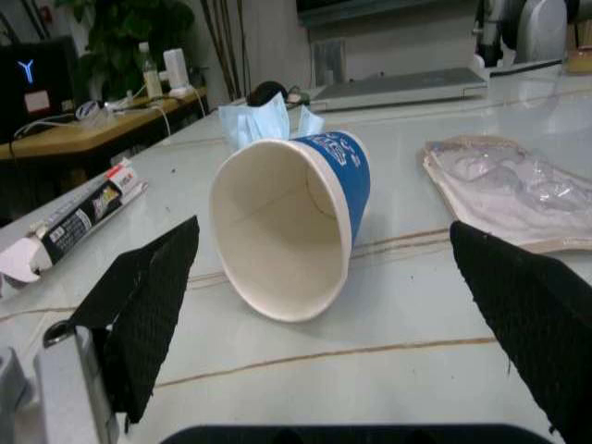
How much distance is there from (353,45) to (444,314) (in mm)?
2319

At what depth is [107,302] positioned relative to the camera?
2.92 inches

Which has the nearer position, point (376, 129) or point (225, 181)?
point (225, 181)

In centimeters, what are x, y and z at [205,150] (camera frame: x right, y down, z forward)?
(-14.4, -9.5, 49.8)

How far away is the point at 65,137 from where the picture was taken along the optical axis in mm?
1044

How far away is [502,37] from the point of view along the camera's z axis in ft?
2.518

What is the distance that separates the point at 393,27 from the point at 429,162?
210.3 cm

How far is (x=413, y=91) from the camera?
1.631ft

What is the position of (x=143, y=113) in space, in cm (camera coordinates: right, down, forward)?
(-59.2, -33.8, 118.4)

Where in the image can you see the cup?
(293, 219)

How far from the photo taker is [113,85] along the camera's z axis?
223.0 cm

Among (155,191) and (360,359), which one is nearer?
(360,359)

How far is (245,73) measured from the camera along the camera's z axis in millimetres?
2419

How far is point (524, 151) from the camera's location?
0.280 m

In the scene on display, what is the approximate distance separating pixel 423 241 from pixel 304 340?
104 mm

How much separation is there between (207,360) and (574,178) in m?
0.285

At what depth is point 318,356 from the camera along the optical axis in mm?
149

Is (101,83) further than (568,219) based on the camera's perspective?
Yes

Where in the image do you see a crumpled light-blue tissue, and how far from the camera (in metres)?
(264, 116), 0.380 metres
